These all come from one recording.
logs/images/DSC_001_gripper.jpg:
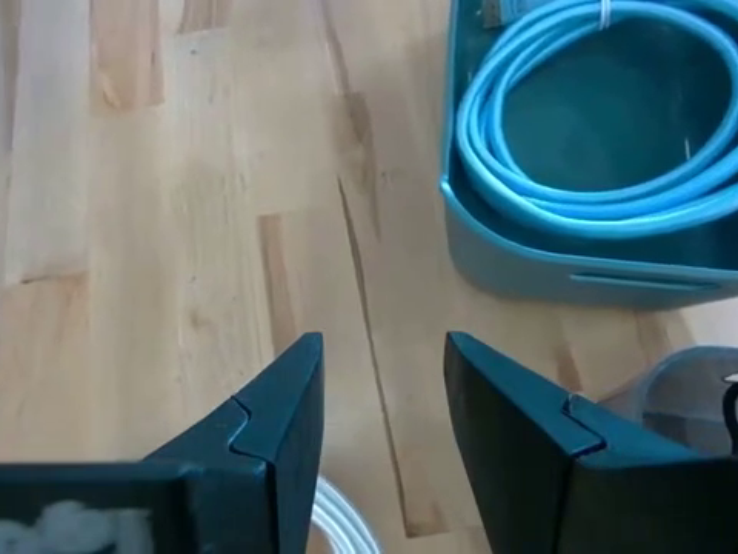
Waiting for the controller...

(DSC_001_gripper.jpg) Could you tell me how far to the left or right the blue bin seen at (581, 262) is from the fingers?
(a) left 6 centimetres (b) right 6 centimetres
b
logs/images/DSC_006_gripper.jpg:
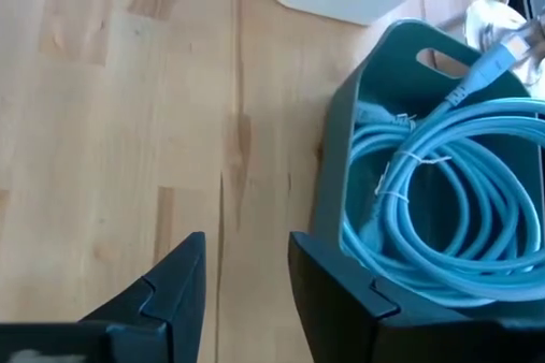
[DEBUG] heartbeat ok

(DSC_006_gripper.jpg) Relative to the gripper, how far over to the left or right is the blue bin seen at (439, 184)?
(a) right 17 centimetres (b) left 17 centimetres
a
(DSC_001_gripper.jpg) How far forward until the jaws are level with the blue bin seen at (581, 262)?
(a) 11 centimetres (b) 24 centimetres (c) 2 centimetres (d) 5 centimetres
d
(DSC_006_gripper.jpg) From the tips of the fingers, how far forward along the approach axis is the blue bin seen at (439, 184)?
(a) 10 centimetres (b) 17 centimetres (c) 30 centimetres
b
